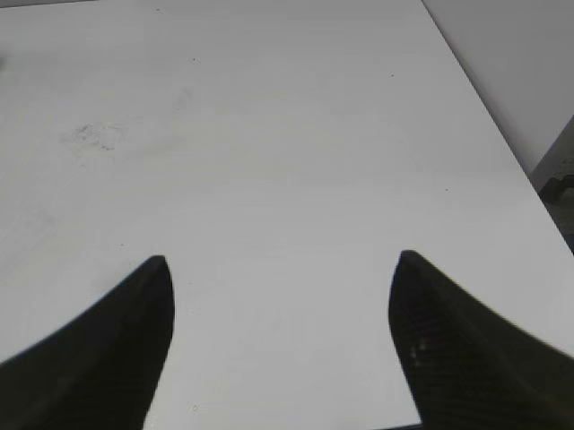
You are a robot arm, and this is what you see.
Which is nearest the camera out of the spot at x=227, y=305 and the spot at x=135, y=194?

The spot at x=227, y=305 sits closer.

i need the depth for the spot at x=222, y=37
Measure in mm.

It's 562 mm away.

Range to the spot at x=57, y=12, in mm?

Around 589 mm.

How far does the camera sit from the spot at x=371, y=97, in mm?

I'd estimate 497 mm.

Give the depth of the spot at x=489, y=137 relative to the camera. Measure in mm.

462 mm from the camera.

